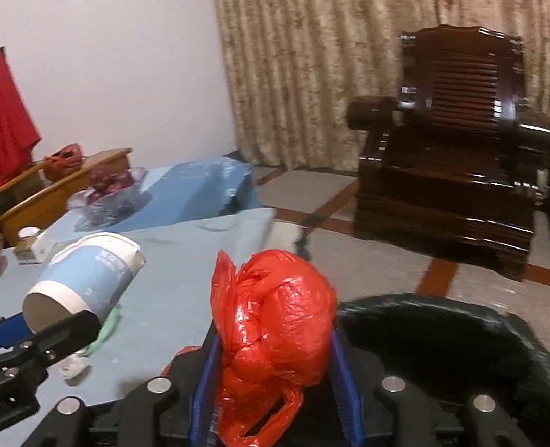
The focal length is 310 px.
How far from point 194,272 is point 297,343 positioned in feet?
1.332

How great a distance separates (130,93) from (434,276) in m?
2.118

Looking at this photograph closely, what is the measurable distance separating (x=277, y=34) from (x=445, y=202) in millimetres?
1772

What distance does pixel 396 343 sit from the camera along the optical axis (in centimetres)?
30.8

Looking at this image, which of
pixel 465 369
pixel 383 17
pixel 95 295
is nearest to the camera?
pixel 95 295

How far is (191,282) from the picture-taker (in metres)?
0.456

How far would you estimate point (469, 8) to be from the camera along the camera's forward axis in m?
1.174

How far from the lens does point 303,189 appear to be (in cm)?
208.8

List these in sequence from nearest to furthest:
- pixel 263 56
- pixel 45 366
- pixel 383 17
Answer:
pixel 45 366 → pixel 383 17 → pixel 263 56

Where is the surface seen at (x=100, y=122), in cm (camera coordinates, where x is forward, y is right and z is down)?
(175.1, -113.3, -68.1)

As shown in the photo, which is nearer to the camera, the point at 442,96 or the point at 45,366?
the point at 45,366

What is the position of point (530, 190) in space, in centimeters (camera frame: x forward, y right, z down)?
(83.1, 89.8, -13.7)

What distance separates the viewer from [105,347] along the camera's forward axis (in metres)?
0.355

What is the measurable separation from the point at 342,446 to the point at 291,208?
5.161 feet

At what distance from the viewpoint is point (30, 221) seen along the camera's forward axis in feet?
3.842

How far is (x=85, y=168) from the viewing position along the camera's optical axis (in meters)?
1.401

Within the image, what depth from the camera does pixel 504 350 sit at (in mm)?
228

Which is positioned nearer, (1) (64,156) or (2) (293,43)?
(1) (64,156)

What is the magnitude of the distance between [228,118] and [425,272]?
213.9 centimetres

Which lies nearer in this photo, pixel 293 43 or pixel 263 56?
pixel 293 43

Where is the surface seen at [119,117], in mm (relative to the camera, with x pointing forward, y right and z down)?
(1861, -1049, -735)

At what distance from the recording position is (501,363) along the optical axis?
0.746ft

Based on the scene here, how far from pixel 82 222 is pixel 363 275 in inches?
40.41
